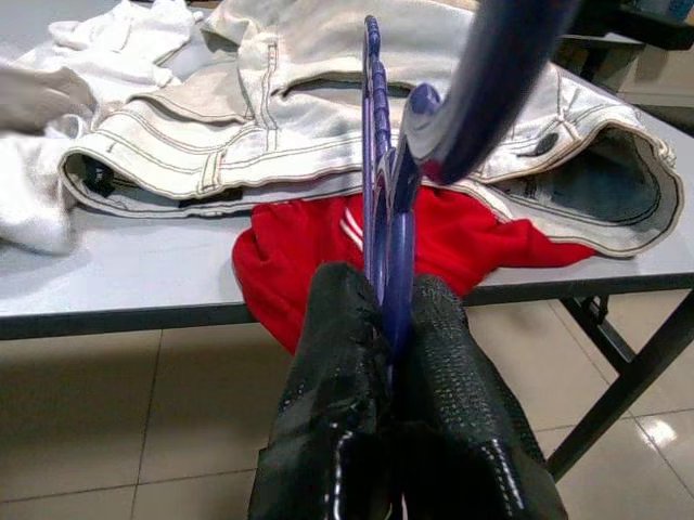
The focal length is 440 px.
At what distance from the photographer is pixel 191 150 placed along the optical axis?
12.22 inches

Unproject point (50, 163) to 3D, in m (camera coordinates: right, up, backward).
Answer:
(-0.163, 0.053, -0.244)

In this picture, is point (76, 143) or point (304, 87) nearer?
point (76, 143)

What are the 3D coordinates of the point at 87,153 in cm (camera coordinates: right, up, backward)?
(-14.1, 5.7, -24.0)

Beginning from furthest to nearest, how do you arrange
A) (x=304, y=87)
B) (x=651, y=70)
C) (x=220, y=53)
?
(x=651, y=70)
(x=220, y=53)
(x=304, y=87)

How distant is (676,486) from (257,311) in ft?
3.64

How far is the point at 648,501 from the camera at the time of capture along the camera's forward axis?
888 millimetres

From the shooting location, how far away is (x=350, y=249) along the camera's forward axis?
0.24 m

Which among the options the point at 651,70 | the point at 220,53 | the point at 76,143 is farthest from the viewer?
the point at 651,70

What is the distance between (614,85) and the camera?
0.99 m

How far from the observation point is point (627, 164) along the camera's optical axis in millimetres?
297

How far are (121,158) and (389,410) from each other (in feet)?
0.82

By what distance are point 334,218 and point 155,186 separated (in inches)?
4.13

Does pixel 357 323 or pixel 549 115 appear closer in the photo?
pixel 357 323

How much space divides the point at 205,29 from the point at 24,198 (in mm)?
306

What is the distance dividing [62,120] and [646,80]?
115.1cm

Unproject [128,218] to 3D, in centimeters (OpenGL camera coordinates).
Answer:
(-12.7, 2.3, -25.7)

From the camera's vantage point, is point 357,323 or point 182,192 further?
point 182,192

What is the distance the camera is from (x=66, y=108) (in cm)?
27.8

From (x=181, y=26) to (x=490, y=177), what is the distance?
0.46 meters

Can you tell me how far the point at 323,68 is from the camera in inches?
12.97

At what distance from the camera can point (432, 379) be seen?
0.199ft

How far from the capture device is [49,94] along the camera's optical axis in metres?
0.27
